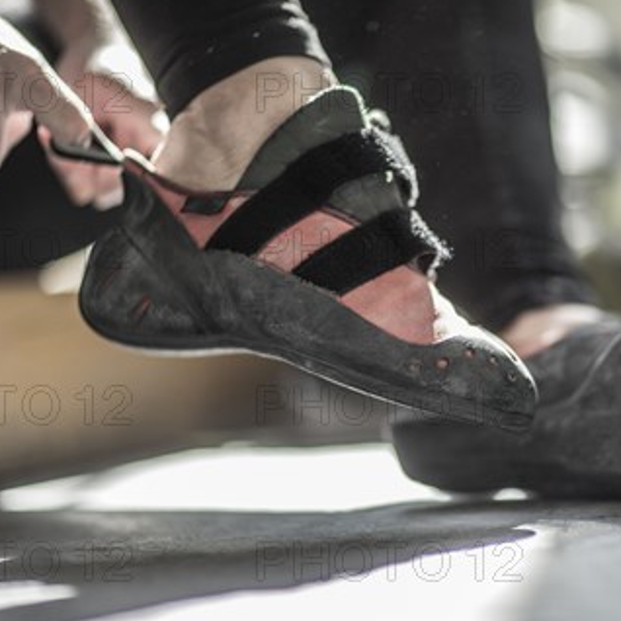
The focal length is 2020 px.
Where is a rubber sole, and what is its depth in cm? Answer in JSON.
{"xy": [260, 331], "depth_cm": 102.9}
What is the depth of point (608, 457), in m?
1.078
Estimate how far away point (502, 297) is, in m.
1.196
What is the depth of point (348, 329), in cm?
101.9
